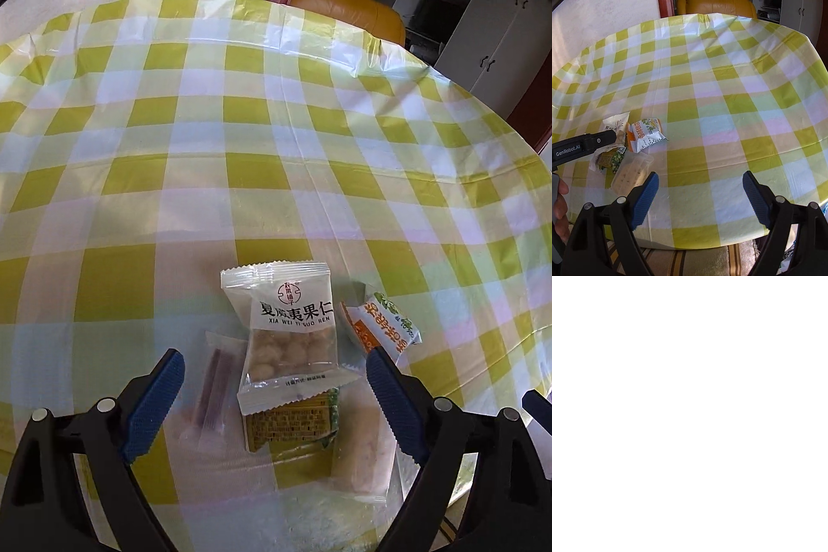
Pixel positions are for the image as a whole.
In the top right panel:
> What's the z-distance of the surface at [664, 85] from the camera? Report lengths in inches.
Somewhere near 12.0 inches.
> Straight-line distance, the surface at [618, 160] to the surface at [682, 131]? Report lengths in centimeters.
Estimated: 11.4 centimeters.
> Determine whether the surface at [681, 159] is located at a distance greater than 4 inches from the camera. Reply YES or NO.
YES
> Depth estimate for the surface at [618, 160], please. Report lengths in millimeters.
About 179 millimeters.
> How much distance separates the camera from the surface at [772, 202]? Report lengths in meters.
About 0.062 meters from the camera.
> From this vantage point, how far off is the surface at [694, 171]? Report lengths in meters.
I'd estimate 0.174 meters.
